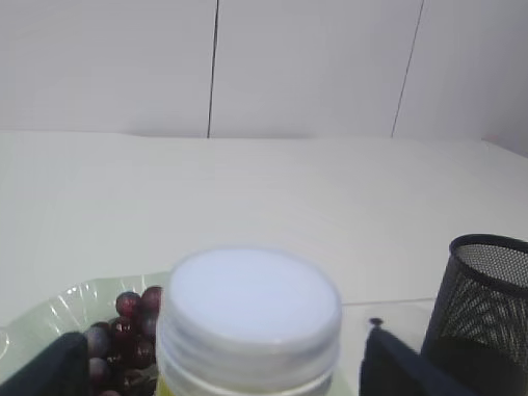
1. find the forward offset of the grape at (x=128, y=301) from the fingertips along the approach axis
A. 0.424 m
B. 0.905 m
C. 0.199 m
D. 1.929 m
C
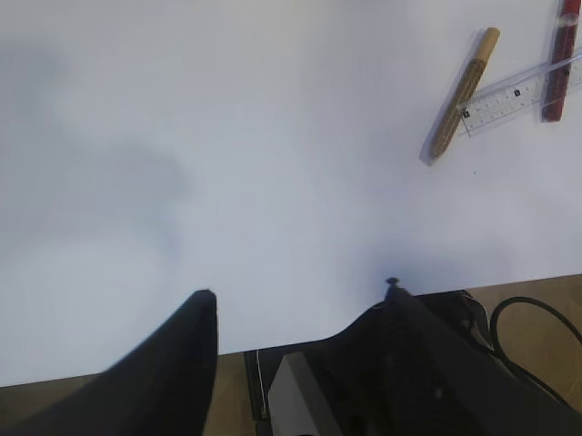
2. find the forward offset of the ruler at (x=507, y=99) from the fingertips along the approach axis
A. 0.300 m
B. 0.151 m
A
